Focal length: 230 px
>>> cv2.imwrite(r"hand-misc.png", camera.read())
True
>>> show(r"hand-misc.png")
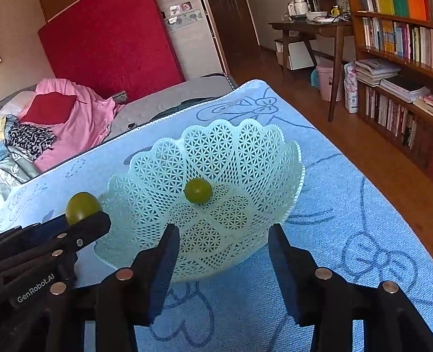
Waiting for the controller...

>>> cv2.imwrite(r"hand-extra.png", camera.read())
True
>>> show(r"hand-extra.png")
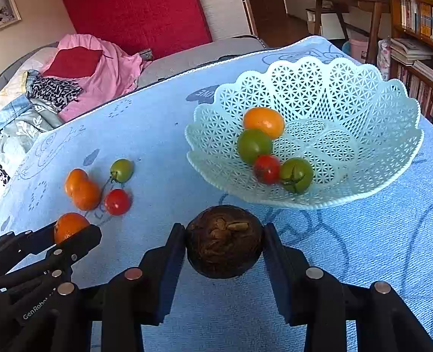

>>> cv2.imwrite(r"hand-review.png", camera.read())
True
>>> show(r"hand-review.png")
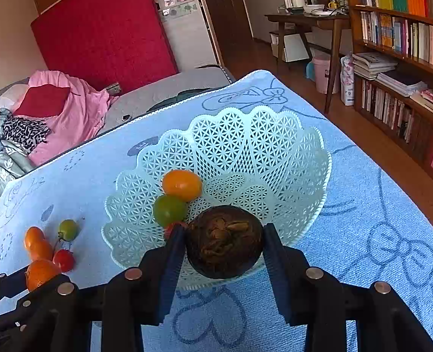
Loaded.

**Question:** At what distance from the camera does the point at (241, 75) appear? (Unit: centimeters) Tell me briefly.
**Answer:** Measured from the camera, the point at (241, 75) is 277.3cm away.

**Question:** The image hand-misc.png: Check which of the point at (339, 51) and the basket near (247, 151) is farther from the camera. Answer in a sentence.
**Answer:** Depth comparison of the point at (339, 51) and the basket near (247, 151): the farther is the point at (339, 51).

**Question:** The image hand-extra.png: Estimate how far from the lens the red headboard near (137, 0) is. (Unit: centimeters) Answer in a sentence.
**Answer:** The distance between the lens and the red headboard near (137, 0) is 216.8cm.

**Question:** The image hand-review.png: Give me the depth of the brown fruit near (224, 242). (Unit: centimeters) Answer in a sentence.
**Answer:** From where the picture was taken, the brown fruit near (224, 242) is about 10.5cm away.

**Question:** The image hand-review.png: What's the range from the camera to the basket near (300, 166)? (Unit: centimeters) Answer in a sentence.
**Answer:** The range from the camera to the basket near (300, 166) is 20.8cm.

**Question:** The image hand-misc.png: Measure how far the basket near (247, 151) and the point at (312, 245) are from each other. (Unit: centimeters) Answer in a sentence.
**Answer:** Between the basket near (247, 151) and the point at (312, 245), the distance is 13.1cm.

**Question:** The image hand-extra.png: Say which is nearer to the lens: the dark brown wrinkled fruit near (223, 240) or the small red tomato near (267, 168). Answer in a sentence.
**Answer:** From the camera's viewpoint, the closer of the dark brown wrinkled fruit near (223, 240) and the small red tomato near (267, 168) is the dark brown wrinkled fruit.

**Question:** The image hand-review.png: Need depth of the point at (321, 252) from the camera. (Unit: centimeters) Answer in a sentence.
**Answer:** The distance from the camera to the point at (321, 252) is 17.2cm.

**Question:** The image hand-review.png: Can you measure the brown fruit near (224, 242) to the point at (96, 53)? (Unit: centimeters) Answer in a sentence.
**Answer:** The actual distance between the brown fruit near (224, 242) and the point at (96, 53) is close to 323.0cm.

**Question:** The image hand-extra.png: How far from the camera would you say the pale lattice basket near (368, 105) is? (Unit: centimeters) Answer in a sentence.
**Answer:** Looking through the camera, the pale lattice basket near (368, 105) is about 19.9cm away.

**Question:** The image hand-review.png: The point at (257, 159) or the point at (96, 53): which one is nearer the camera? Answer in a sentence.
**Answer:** Between the point at (257, 159) and the point at (96, 53), the one closer to the camera is the point at (257, 159).

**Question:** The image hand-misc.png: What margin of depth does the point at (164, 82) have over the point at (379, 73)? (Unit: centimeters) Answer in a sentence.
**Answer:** Along the optical axis, the point at (164, 82) lies beyond the point at (379, 73) by 169.6cm.

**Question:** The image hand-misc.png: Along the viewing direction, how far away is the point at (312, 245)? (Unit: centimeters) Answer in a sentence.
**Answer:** From the look of it, the point at (312, 245) is 18.5cm from the camera.

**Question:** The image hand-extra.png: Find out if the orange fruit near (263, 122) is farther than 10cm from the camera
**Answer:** yep

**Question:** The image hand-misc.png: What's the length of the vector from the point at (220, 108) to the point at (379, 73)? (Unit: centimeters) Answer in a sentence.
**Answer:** The vector from the point at (220, 108) to the point at (379, 73) has a length of 133.1cm.

